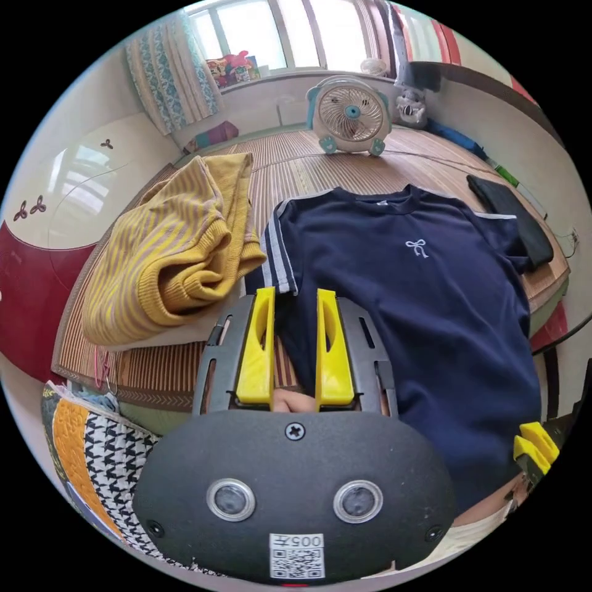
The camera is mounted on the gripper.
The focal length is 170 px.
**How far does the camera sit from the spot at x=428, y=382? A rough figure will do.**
156 millimeters

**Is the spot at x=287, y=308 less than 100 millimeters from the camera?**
no

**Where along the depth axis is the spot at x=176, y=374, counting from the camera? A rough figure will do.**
213 millimeters

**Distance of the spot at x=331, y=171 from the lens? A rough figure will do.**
385 millimeters

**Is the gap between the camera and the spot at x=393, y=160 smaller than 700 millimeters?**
yes

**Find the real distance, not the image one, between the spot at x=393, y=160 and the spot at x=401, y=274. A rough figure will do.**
484 millimeters

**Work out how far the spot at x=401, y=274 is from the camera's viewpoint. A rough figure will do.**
226 millimeters

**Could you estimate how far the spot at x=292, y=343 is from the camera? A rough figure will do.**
202 millimeters

